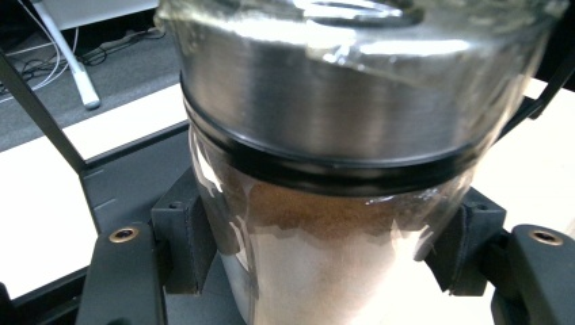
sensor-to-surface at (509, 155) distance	27.9 cm
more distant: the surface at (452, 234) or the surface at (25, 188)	The surface at (25, 188)
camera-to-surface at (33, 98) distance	22.2 cm
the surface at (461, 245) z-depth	7.4 cm
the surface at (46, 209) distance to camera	25.4 cm
